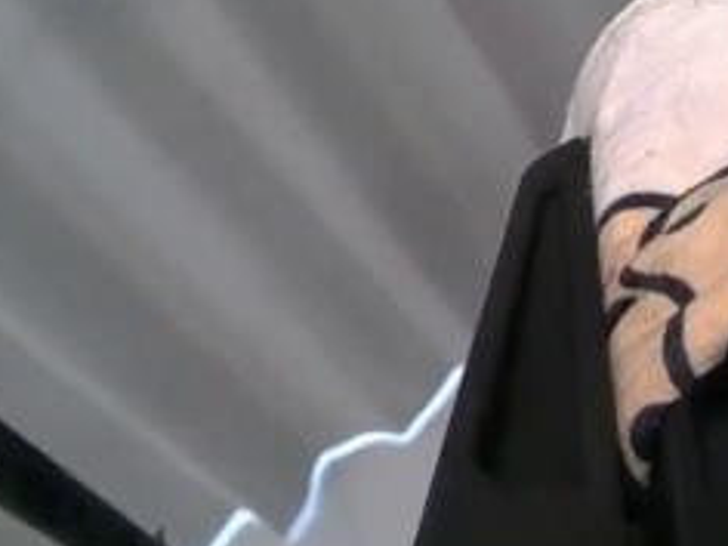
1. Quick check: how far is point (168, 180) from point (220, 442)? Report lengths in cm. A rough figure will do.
42 centimeters.
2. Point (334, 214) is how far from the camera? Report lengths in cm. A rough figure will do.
136 centimeters.
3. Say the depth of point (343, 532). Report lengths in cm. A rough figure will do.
152 centimeters.
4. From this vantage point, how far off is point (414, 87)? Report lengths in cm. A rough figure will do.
129 centimeters.
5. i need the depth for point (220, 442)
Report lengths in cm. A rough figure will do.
150 centimeters.
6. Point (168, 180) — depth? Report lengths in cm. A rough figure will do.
128 centimeters.
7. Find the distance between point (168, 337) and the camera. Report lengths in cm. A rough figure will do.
140 centimeters.
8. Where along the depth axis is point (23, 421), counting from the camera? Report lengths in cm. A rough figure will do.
141 centimeters.
